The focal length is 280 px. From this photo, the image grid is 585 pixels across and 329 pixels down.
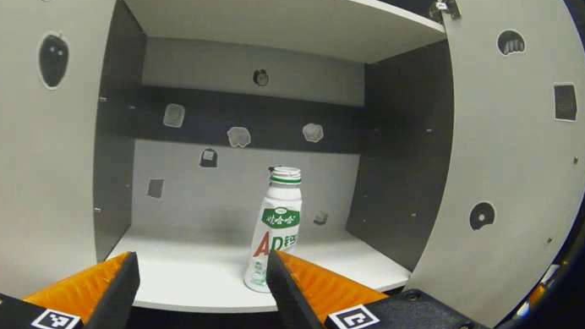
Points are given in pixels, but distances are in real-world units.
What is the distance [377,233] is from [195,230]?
0.385 m

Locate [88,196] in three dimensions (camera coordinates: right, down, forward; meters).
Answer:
(-0.191, 0.044, 0.205)

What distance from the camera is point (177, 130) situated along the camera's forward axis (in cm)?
48.2

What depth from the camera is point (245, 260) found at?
1.493 feet

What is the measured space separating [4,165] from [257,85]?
1.609ft

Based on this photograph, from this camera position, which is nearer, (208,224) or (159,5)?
(159,5)

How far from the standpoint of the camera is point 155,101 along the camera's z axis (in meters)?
0.456

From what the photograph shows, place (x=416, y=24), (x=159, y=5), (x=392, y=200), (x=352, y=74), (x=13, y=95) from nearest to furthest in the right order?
(x=13, y=95) → (x=159, y=5) → (x=416, y=24) → (x=392, y=200) → (x=352, y=74)

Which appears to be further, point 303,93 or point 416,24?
point 303,93

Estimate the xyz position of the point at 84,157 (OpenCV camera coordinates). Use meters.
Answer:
(-0.183, -0.001, 0.191)

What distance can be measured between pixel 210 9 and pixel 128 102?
22.2 centimetres

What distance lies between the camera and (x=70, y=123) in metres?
0.155

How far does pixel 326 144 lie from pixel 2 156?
0.572 m

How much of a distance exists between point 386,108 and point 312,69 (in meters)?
0.190

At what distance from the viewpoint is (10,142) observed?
84mm

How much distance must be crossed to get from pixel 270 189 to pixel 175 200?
27.0 centimetres

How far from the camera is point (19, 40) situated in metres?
0.071

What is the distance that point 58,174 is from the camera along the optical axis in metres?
0.145

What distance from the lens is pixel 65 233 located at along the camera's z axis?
6.23 inches

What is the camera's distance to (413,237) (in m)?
0.436

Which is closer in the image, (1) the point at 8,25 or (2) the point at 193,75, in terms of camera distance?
(1) the point at 8,25

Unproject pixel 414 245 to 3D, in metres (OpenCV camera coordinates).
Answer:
(0.227, 0.164, 0.427)

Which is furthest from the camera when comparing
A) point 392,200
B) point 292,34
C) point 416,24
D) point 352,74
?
point 352,74
